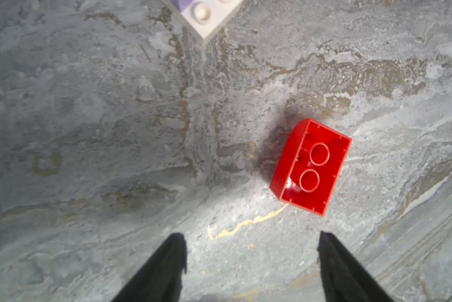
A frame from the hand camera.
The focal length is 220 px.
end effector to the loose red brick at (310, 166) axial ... 0.05 metres
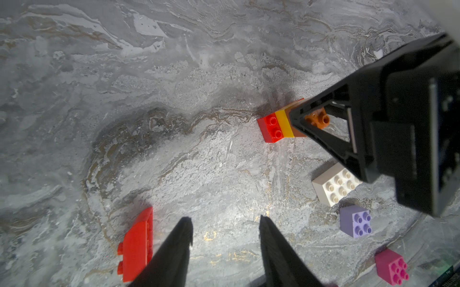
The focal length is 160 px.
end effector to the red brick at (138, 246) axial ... 0.02 metres
